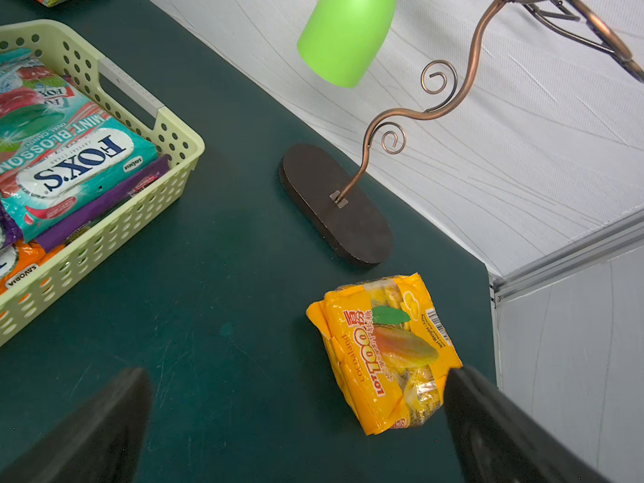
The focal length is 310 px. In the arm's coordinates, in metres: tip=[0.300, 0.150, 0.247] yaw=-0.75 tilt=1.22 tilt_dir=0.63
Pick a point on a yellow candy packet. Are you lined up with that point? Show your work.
Yellow candy packet: at (376, 320)
Where the gripper would land, going straight down: (166, 453)
Gap right in the picture ≈ 0.197 m
Gap up in the picture ≈ 0.122 m
Picture right, in the arm's axes = (cos(yaw), sin(yaw)) = (cos(-0.75), sin(-0.75)) = (0.732, -0.682)
Picture up, in the arm's axes = (-sin(yaw), cos(yaw)) = (0.682, 0.732)
Move = gap right × picture right + gap up × picture up = 0.197 × (0.732, -0.682) + 0.122 × (0.682, 0.732) = (0.227, -0.045) m
Goal = tip + move = (0.300, 0.150) + (0.227, -0.045) = (0.527, 0.105) m
Distance to move = √(0.227² + (-0.045)²) = 0.231 m
Lined up (within 0.02 m)? 0.231 ≥ 0.02, so no
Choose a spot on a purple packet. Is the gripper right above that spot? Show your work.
Purple packet: at (78, 222)
Where the gripper would land, going straight down: (166, 453)
Gap right in the picture ≈ -0.125 m
Gap up in the picture ≈ 0.150 m
Picture right, in the arm's axes = (cos(yaw), sin(yaw)) = (cos(-0.75), sin(-0.75)) = (0.732, -0.682)
Picture up, in the arm's axes = (-sin(yaw), cos(yaw)) = (0.682, 0.732)
Move = gap right × picture right + gap up × picture up = -0.125 × (0.732, -0.682) + 0.150 × (0.682, 0.732) = (0.011, 0.195) m
Goal = tip + move = (0.300, 0.150) + (0.011, 0.195) = (0.311, 0.345) m
Distance to move = √(0.011² + 0.195²) = 0.195 m
Lined up (within 0.02 m)? 0.195 ≥ 0.02, so no
